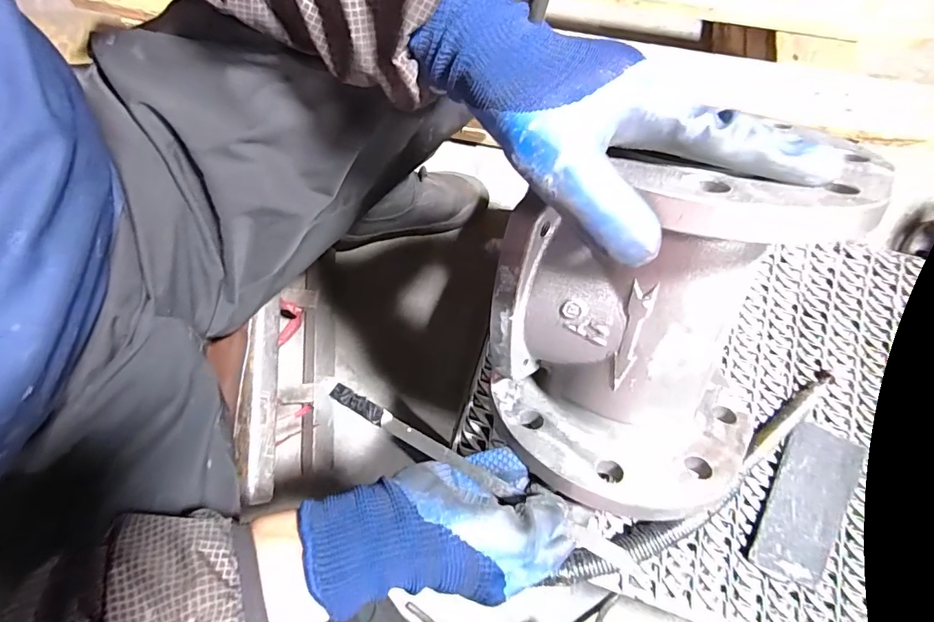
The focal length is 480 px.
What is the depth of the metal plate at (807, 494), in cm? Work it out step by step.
Opposite edges: (833, 432), (777, 580)
True size ~ 13.9 cm
Apparent size = sqrt((833 - 777)**2 + (580 - 432)**2) = 158 px
Distance from the camera = focal length * true size / apparent size = 480 * 13.9 / 158 = 42.2 cm
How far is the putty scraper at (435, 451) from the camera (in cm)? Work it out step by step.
Opposite edges: (330, 377), (582, 579)
True size ~ 23.5 cm
Apparent size = sqrt((582 - 330)**2 + (579 - 377)**2) = 323 px
Distance from the camera = focal length * true size / apparent size = 480 * 23.5 / 323 = 34.9 cm
